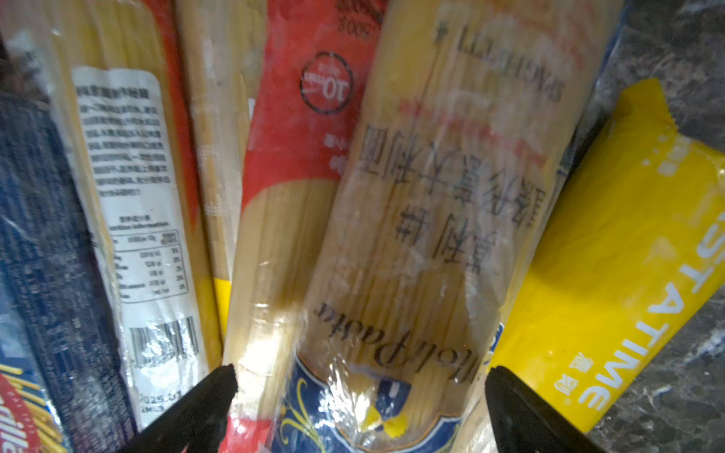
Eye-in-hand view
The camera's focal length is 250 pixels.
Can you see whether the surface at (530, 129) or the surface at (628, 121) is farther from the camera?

The surface at (628, 121)

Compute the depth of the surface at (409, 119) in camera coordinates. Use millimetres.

78 mm

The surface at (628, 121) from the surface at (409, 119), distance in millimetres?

114 mm

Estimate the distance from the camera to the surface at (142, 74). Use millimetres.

108 mm

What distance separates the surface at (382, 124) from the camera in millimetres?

81 mm

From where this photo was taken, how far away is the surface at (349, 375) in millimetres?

90 mm

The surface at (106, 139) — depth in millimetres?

108 mm

